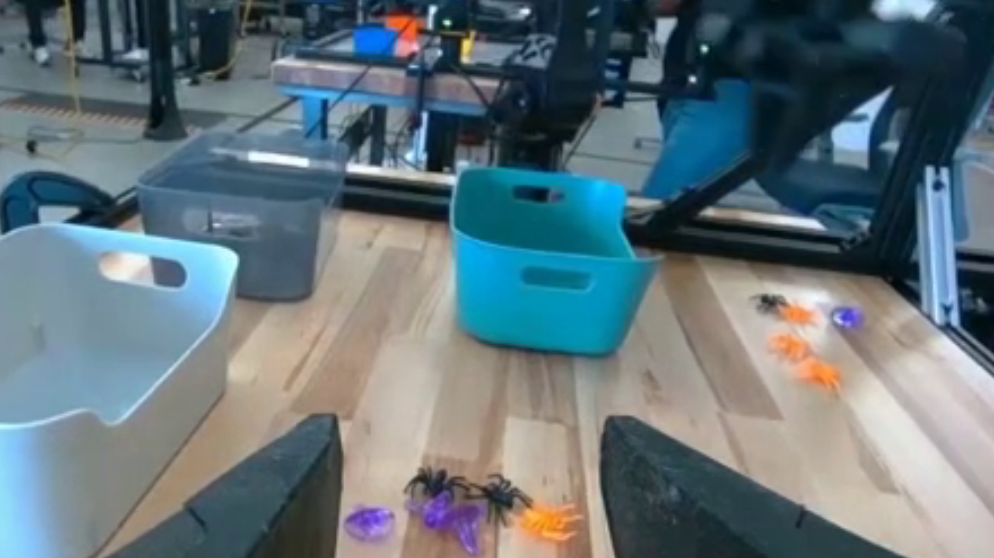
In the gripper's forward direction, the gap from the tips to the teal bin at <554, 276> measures 37.3 centimeters.
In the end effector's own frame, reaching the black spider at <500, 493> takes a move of 3.4 centimeters to the right, 15.1 centimeters down and 22.5 centimeters forward.
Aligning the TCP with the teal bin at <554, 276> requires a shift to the right.
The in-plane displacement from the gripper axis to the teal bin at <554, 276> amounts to 8.3 centimeters to the right and 7.9 centimeters down.
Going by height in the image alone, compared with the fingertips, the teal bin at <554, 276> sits higher.
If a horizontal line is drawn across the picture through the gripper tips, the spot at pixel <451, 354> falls above it.
